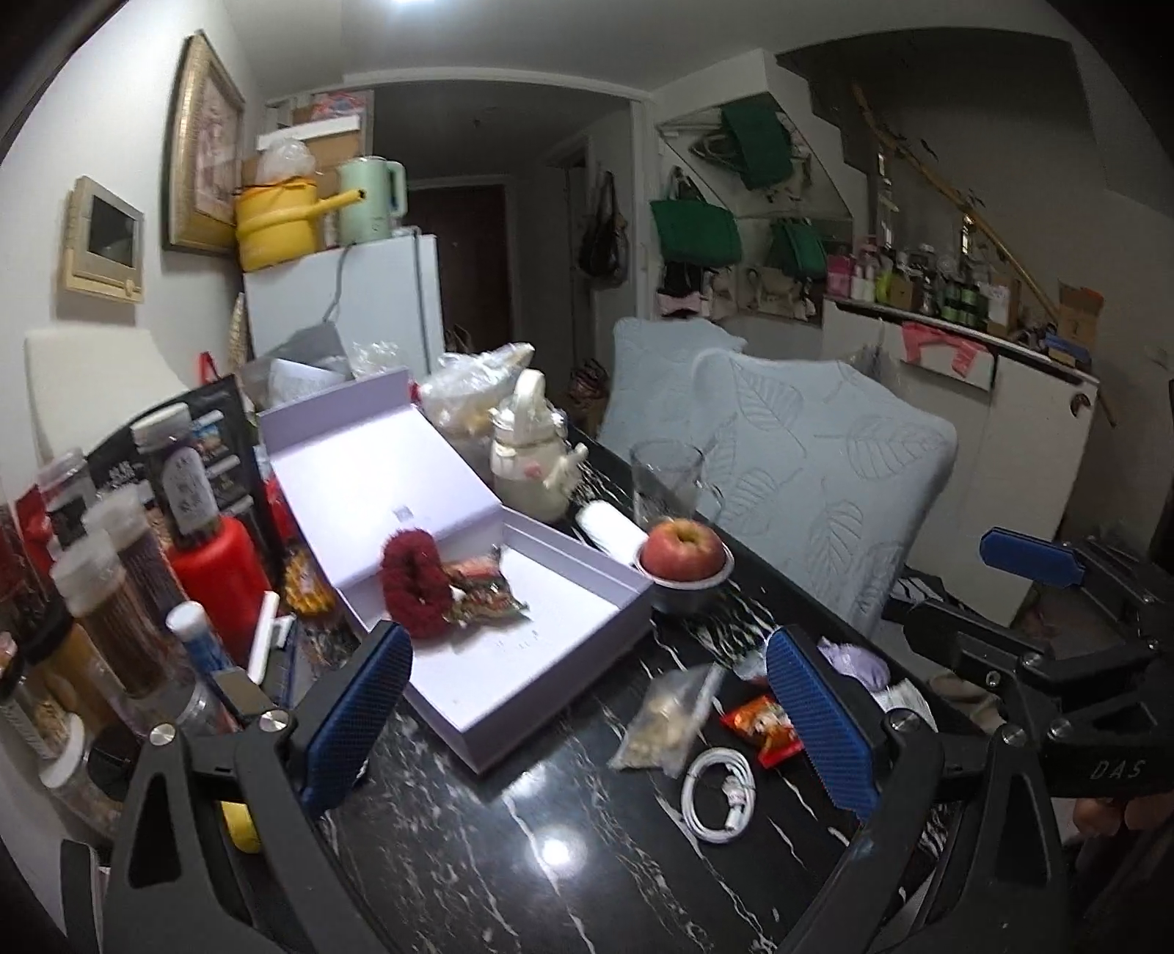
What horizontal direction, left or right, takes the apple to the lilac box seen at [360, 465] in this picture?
left
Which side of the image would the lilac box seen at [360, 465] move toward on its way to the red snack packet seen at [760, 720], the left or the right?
right
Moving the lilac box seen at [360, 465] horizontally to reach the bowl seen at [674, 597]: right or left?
right
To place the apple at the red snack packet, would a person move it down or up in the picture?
down
